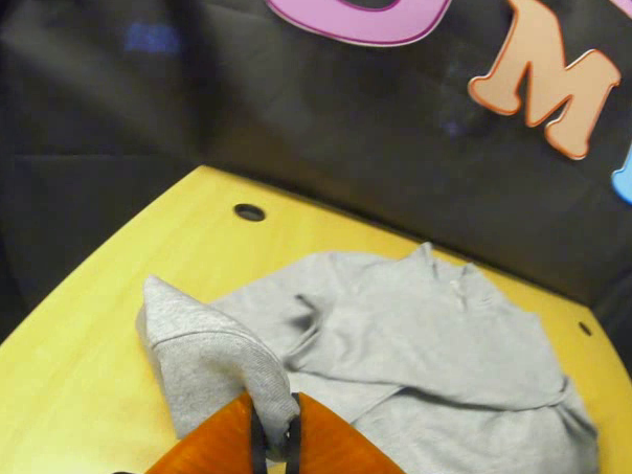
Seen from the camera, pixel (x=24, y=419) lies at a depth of 139 mm.
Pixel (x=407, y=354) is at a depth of 368 mm.
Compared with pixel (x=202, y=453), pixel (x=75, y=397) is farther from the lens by 101 mm.
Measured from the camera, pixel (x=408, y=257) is 555 mm away.
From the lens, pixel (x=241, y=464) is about 76 mm away.
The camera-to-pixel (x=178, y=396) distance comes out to 140 mm.
